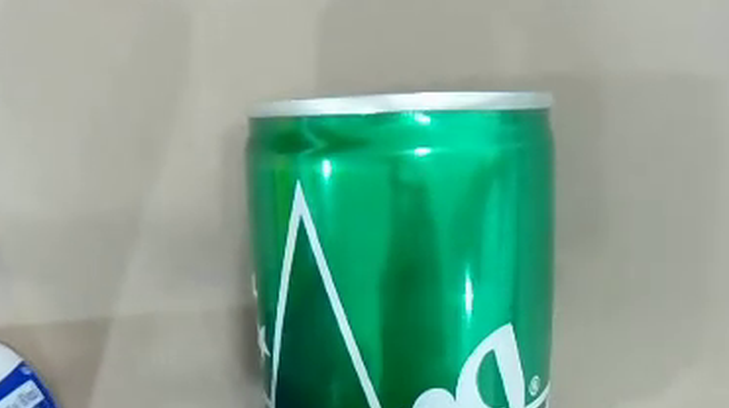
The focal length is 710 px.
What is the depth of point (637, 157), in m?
0.143
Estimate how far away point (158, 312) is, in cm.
15.6
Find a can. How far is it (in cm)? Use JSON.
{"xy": [403, 208], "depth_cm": 9.8}
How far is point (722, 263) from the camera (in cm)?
14.8
